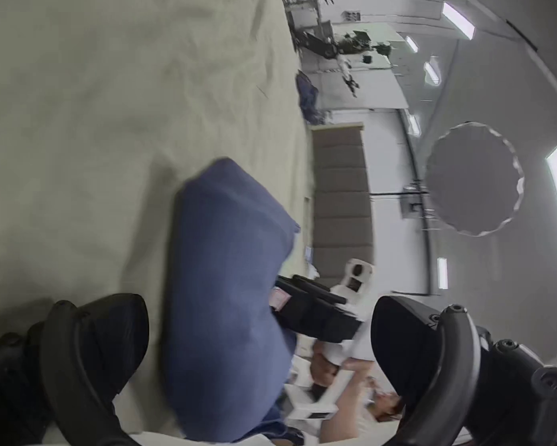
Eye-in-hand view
Judge whether the point at column 364, row 61 lies more than 4000 millimeters away from the camera. Write 1 for yes and 0 for no. Answer: 0
Tell me how far into the scene the point at column 79, row 253 sits, measured from the camera. Answer: 60 millimeters
The point at column 93, row 235 is how far from the camera? Answer: 67 millimeters
How far off is the point at column 136, row 171 from whoever took this picture? Answer: 89 millimeters
Camera-wise, the point at column 143, row 258 or the point at column 334, row 162, which is closer? Answer: The point at column 143, row 258
Give me the depth of the point at column 106, row 28. Answer: 53 millimeters
The point at column 143, row 258 and the point at column 334, row 162: distance? Answer: 1373 millimeters
